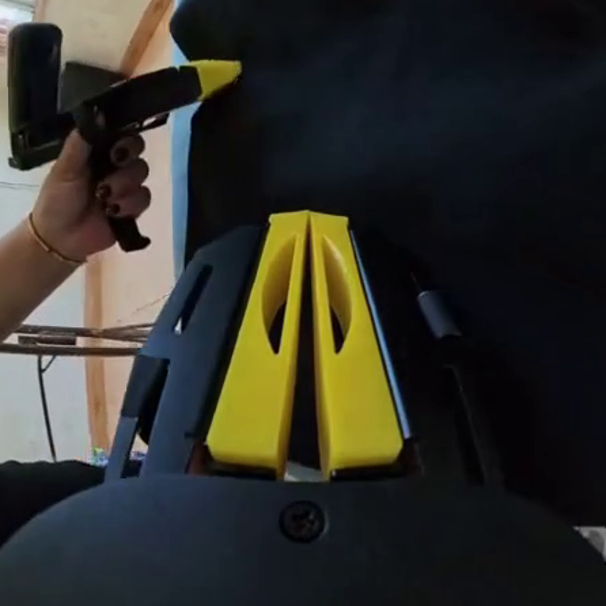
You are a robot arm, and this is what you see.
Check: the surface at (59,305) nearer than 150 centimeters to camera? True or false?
false

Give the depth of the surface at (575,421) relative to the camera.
8.3 centimeters

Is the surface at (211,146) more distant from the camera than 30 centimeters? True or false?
false

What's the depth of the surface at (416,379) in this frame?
7.4 centimeters

